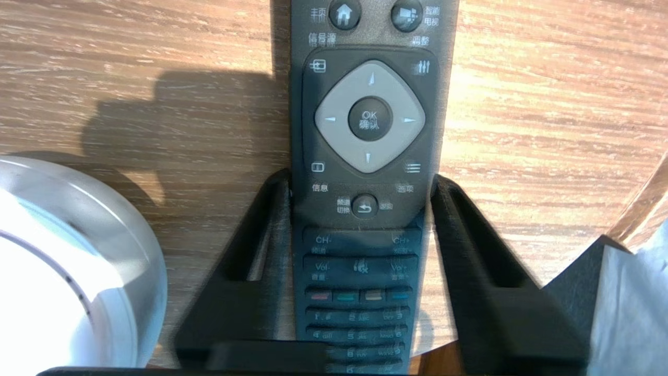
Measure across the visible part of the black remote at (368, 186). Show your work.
True span ≈ 4.1 cm
Opposite edges: (292, 185), (430, 187)
Span in the image = √((430 − 292)² + (187 − 185)²) = 138 px
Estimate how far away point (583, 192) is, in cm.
15.8
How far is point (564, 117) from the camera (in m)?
0.15
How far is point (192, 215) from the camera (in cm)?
12.9
